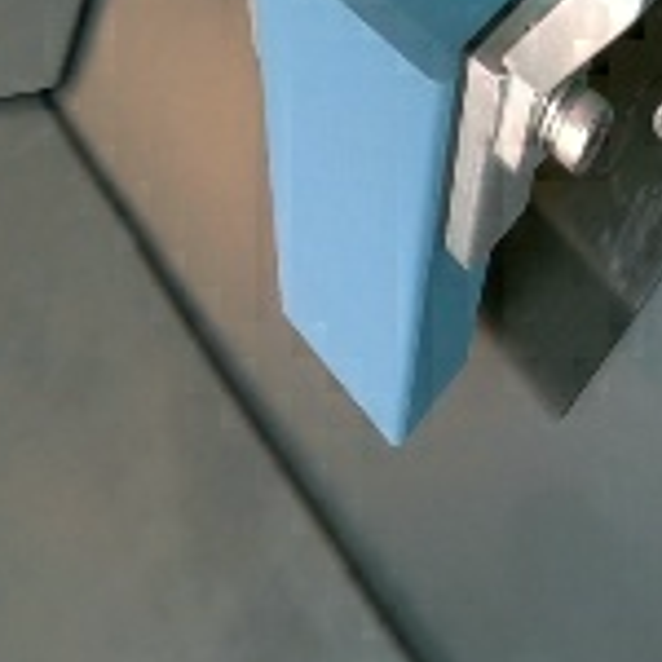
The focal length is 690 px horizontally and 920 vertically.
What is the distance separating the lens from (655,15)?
21.4 cm

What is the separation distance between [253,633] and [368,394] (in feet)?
0.493

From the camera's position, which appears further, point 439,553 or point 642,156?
point 439,553

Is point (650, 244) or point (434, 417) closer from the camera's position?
point (650, 244)

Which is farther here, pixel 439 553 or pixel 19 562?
pixel 19 562

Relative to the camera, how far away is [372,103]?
130 mm

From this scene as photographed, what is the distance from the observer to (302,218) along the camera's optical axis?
0.174m

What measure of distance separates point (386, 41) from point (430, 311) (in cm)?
5.6

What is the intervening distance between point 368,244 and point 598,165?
11.6 cm

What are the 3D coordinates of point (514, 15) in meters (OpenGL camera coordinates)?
(0.032, 0.042, -0.117)

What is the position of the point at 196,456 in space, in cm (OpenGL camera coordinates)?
(-6.3, -4.4, -33.3)

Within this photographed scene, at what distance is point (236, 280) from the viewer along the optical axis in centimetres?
34.2

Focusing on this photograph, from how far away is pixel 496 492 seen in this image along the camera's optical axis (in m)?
0.279

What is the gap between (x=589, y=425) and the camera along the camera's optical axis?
0.834 feet

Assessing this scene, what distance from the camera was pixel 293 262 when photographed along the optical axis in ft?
0.622

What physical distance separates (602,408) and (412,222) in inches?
5.64

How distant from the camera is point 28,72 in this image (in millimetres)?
388

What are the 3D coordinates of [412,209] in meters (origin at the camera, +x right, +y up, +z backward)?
(0.016, 0.018, -0.137)

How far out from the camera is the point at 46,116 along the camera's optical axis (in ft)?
1.307

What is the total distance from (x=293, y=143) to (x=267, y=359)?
0.604 ft

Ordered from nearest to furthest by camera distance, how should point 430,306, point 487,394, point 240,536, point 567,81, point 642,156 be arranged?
1. point 567,81
2. point 430,306
3. point 642,156
4. point 487,394
5. point 240,536

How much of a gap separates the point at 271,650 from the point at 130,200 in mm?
192

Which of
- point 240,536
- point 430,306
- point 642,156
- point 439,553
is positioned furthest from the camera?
point 240,536
